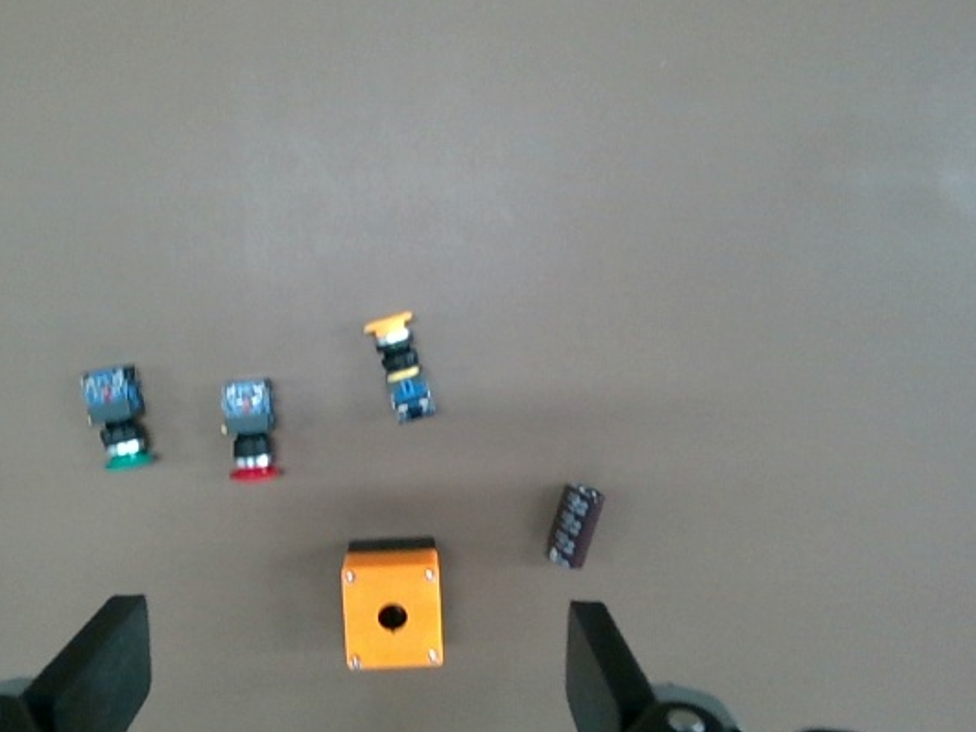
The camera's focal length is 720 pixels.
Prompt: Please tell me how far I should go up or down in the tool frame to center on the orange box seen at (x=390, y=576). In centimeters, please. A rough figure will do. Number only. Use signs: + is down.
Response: 14

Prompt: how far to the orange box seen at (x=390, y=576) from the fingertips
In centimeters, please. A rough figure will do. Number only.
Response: 37

